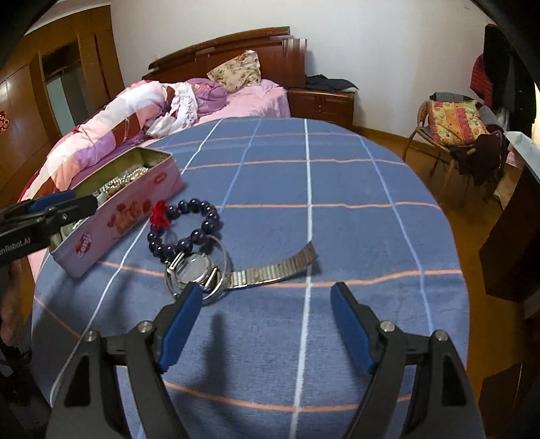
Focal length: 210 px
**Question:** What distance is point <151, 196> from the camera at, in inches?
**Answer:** I'd say 8.6 in.

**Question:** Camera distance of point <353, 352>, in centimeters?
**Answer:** Maybe 7.2 cm.

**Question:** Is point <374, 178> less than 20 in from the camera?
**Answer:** Yes

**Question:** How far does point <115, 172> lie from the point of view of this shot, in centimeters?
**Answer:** Approximately 28.1 cm.

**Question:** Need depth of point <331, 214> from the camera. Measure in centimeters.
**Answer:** Roughly 18.9 cm from the viewpoint.

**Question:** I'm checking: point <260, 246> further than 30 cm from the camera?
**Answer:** No

